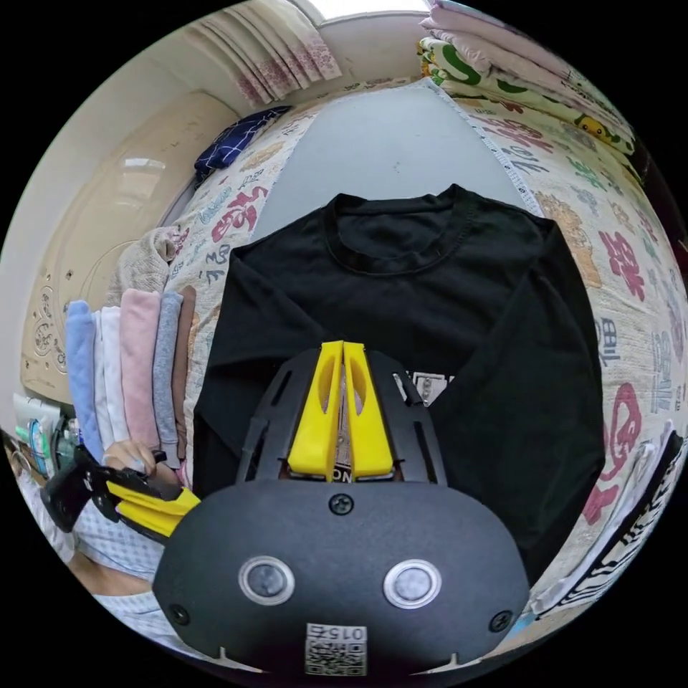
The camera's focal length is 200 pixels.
So which is further, the spot at x=183, y=480 or the spot at x=470, y=246?
Answer: The spot at x=183, y=480
is the camera less than 40 cm away from the spot at x=474, y=417
Yes or no?
Answer: Yes
Is the spot at x=178, y=348 nearer the camera than the spot at x=383, y=336, or is it the reverse?
Answer: The spot at x=383, y=336
Am I right that the spot at x=429, y=395 is closer to the camera than the spot at x=176, y=464, or not? Yes or no?
Answer: Yes
How distant is the spot at x=474, y=417 from the spot at x=470, y=246?
Answer: Around 21 cm
